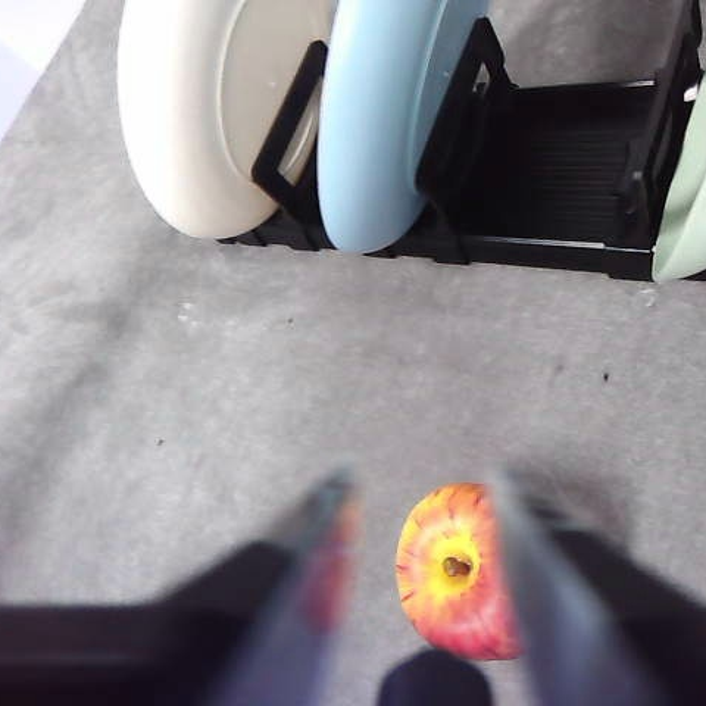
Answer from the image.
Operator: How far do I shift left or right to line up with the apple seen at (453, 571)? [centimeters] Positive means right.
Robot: +1.2
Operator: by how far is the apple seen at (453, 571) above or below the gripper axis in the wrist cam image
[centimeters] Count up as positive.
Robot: -10.1
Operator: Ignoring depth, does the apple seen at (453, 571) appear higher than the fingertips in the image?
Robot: no
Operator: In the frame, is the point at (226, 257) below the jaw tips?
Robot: no
